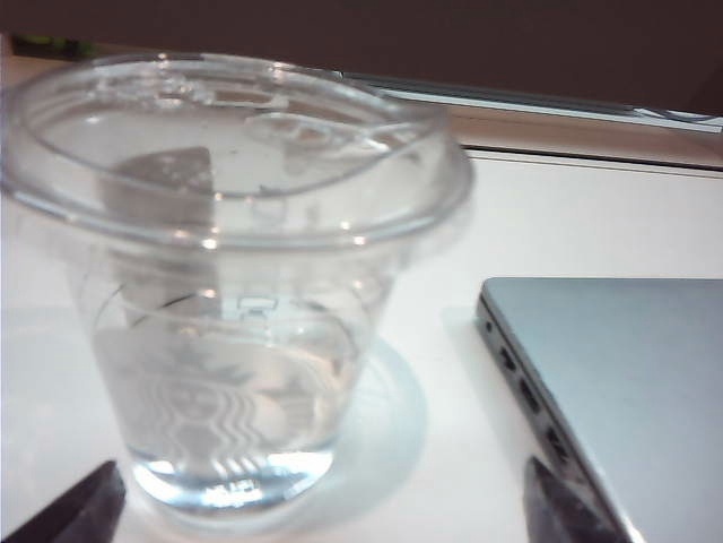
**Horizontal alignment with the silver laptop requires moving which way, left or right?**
right

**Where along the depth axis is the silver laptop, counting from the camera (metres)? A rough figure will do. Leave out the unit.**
0.20

